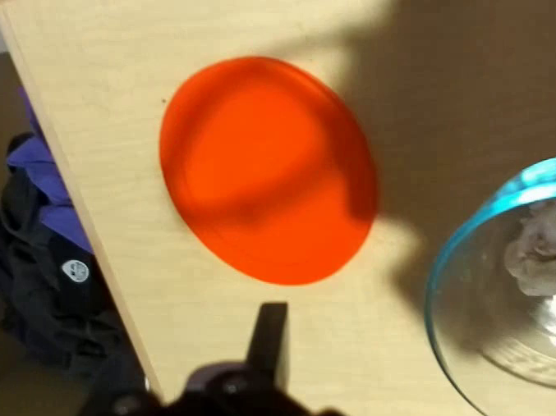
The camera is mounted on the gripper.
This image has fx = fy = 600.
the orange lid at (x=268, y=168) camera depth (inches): 15.2
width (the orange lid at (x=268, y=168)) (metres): 0.152
